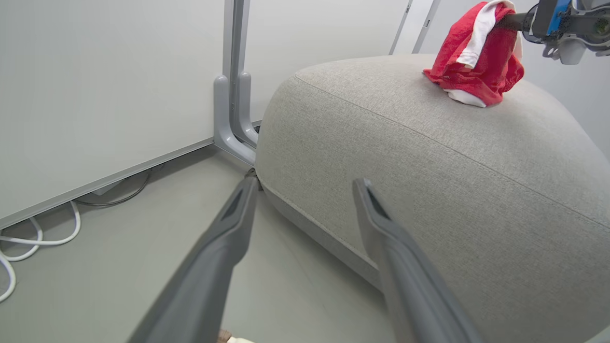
What's the depth to the surface at <44, 120> in meters?
Answer: 0.371 m
Let me know the depth of the surface at <55, 174>. Measure in meters.
Answer: 0.418 m
Please identify which of the surface at <56, 296> and the surface at <117, 242> is nearest the camera.
Answer: the surface at <56, 296>
